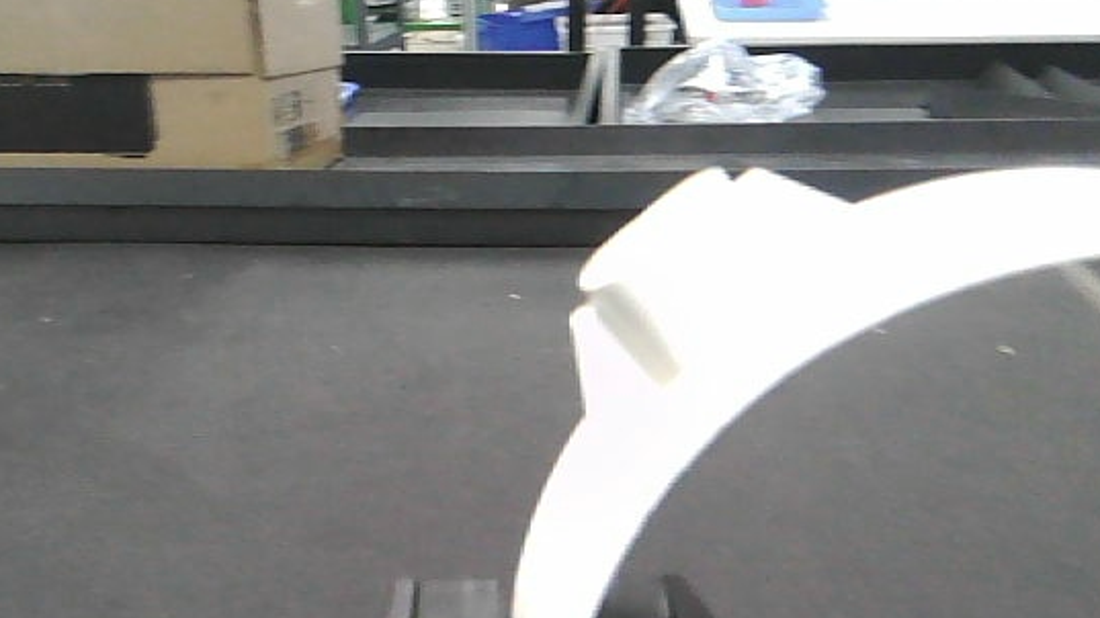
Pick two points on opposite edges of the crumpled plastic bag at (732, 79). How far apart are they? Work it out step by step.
True span ≈ 28.2 cm
Endpoints: (645, 82), (819, 78)
Span in the image = √((819 - 645)² + (82 - 78)²) = 174 px
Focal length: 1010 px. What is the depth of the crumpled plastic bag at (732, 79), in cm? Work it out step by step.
Depth = focal length · true span / span in the image = 1010 · 28.2 / 174 = 163.7 cm
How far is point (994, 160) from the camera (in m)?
1.109
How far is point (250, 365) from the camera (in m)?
0.808
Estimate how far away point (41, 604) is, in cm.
56.9
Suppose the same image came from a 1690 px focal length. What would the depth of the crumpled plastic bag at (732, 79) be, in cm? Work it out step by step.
Depth = focal length · true span / span in the image = 1690 · 28.2 / 174 = 273.9 cm
